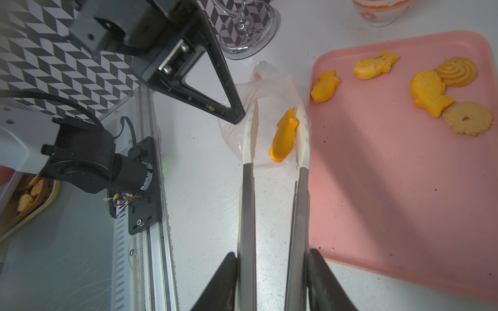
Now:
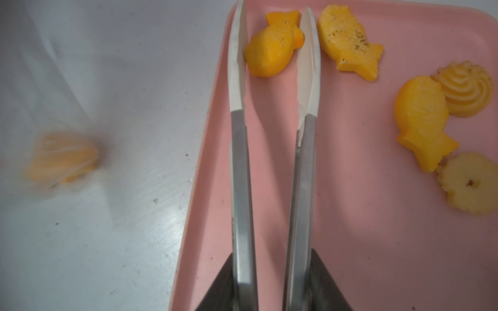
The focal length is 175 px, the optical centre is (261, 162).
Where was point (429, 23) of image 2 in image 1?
[430, 43]
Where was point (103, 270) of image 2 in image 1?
[258, 181]
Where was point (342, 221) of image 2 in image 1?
[382, 148]
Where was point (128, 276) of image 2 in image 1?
[270, 183]
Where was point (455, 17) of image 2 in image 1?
[446, 36]
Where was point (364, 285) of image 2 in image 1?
[399, 176]
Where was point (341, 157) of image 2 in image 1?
[379, 118]
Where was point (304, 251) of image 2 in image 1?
moved
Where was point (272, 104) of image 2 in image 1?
[336, 100]
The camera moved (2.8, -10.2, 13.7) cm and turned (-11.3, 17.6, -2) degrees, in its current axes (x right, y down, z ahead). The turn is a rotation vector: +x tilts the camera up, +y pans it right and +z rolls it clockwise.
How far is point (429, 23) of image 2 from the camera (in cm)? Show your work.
In image 1: (430, 43)
Lens distortion: small, but non-square pixels can throw off triangulation
Depth ≈ 15.0 cm
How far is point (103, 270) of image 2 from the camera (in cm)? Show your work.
In image 1: (258, 181)
Lens distortion: small, but non-square pixels can throw off triangulation
Depth ≈ 12.8 cm
